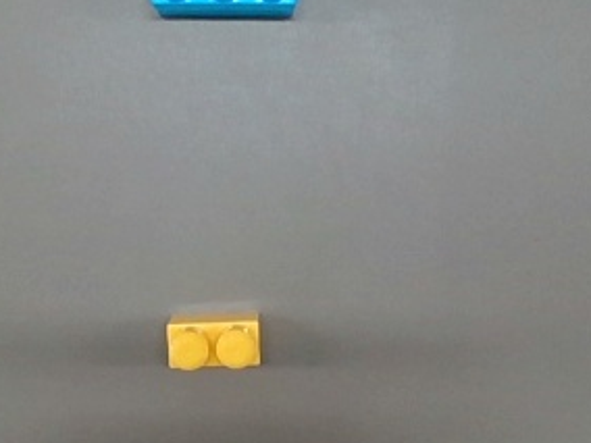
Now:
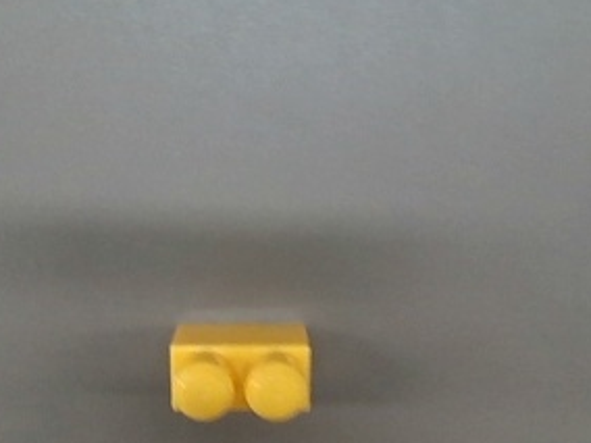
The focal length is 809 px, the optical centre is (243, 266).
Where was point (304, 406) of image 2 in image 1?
[256, 358]
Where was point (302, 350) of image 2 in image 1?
[254, 324]
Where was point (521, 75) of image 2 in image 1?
[391, 141]
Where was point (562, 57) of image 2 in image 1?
[417, 127]
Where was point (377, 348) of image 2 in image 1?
[308, 326]
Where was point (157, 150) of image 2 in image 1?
[155, 198]
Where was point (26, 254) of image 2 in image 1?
[70, 270]
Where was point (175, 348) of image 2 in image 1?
[170, 326]
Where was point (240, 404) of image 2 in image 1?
[212, 358]
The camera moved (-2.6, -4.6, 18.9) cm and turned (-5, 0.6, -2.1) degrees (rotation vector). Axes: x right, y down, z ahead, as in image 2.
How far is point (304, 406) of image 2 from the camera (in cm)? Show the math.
In image 1: (256, 358)
Lens distortion: small
Without the rotation = (256, 358) rotated by (5, -0.6, 2.1) degrees = (245, 287)
Parallax in y = 287 - 406 = -119 px
Pixels from centre = 287 - 266 = 21 px
Depth = (focal length · move down - pixels from centre · move ahead) / parallax = (809 · (-4.6) - 21 · 18.9) / (-119) = (-3721.4 - 396.9) / (-119) = -4118.3 / (-119) = 34.6 cm
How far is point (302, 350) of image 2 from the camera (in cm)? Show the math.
In image 1: (254, 324)
Lens distortion: small
Without the rotation = (254, 324) rotated by (5, -0.6, 2.1) degrees = (245, 254)
Parallax in y = 254 - 350 = -96 px
Pixels from centre = 254 - 266 = -12 px
Depth = (focal length · move down - pixels from centre · move ahead) / parallax = (809 · (-4.6) - (-12) · 18.9) / (-96) = (-3721.4 - (-226.8)) / (-96) = -3494.6 / (-96) = 36.4 cm
